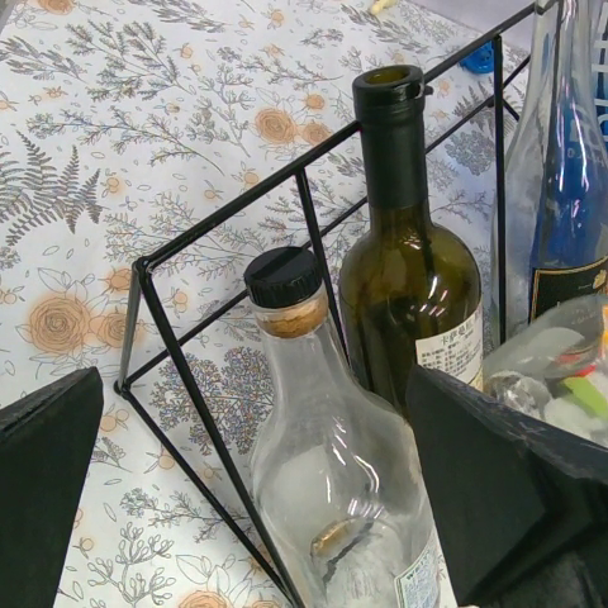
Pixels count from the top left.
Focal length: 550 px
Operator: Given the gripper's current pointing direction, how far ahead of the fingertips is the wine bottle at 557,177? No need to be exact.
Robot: I'd say 8 in.
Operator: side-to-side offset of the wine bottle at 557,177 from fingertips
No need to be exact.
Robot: 8 in to the right, roughly.
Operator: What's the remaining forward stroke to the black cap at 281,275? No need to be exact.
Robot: Roughly 2 in.
